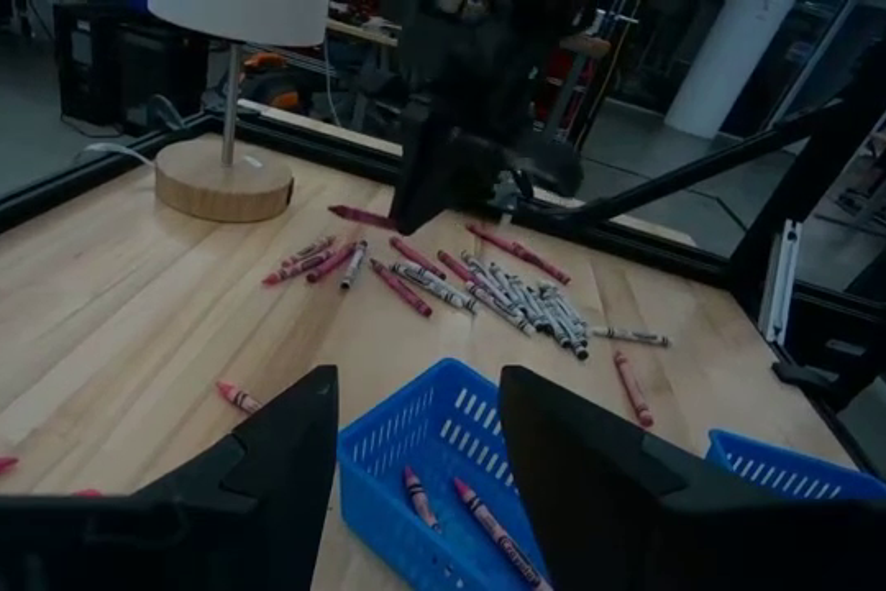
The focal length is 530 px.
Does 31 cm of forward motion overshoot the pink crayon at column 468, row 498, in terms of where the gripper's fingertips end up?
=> yes
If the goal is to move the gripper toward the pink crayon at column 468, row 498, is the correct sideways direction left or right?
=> right
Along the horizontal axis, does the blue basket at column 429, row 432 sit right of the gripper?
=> yes
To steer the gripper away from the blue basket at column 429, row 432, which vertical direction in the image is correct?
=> up
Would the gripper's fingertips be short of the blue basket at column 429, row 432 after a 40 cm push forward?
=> no
